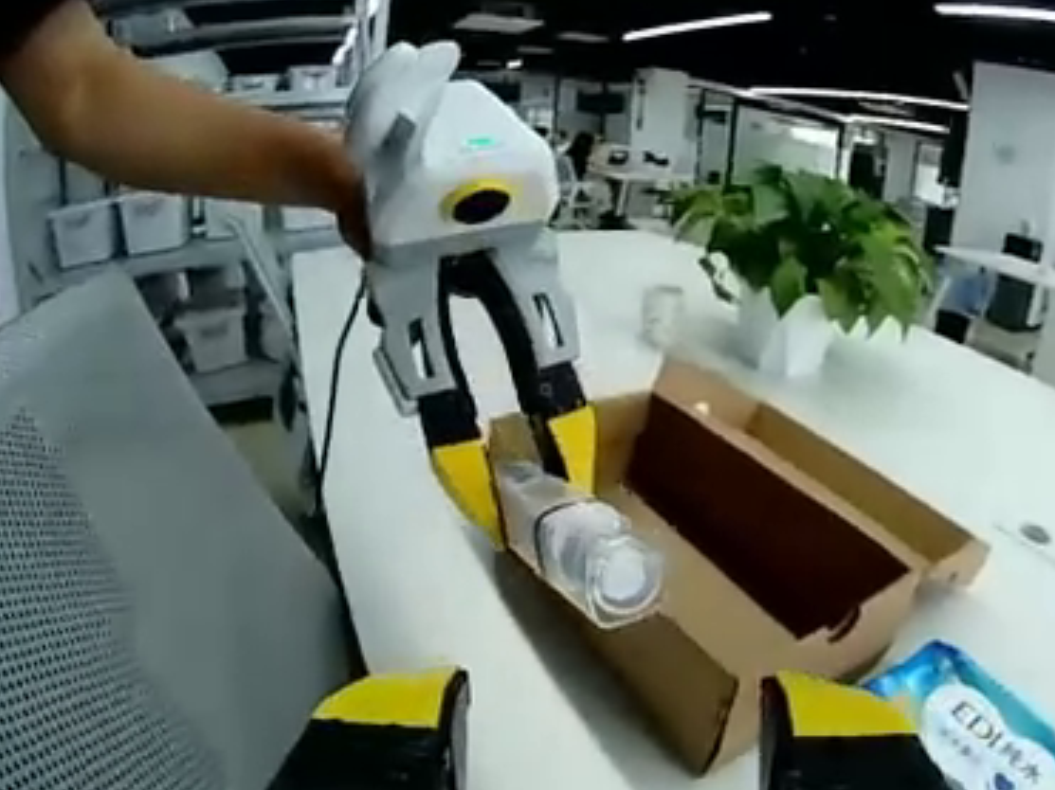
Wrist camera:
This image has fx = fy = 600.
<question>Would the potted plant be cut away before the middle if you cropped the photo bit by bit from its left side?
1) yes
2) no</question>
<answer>2</answer>
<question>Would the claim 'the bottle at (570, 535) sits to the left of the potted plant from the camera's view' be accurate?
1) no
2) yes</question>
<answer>2</answer>
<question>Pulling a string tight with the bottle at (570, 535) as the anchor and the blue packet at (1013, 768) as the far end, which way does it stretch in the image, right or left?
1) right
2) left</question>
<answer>1</answer>
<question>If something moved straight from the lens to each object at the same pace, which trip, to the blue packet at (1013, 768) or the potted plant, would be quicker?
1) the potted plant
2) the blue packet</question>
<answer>2</answer>
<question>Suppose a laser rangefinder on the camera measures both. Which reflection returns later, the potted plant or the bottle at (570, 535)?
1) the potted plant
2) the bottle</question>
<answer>1</answer>
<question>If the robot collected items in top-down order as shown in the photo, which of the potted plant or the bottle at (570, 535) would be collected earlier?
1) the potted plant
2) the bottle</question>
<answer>1</answer>
